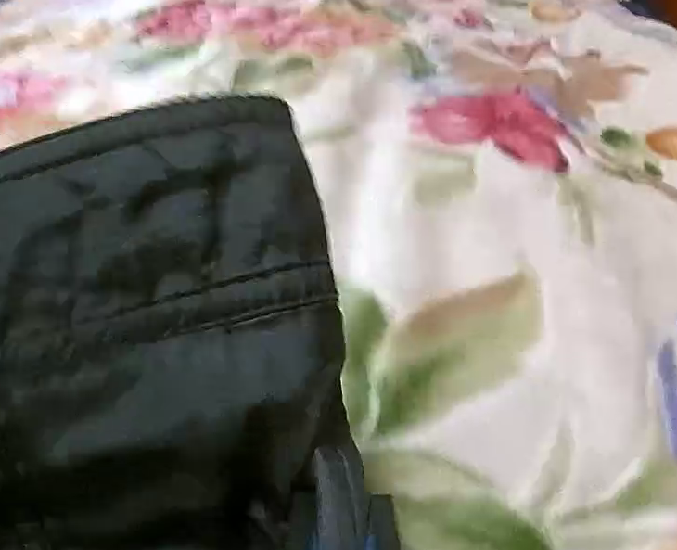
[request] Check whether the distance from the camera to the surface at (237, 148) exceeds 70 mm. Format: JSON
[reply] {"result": true}
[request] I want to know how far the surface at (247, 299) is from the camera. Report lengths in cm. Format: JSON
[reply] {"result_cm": 15.2}
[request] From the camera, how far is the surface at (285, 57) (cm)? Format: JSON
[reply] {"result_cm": 51.1}
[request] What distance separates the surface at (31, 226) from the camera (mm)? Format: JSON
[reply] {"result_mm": 154}
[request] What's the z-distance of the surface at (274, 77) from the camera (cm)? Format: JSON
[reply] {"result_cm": 46.3}
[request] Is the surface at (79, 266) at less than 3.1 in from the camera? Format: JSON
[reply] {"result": false}
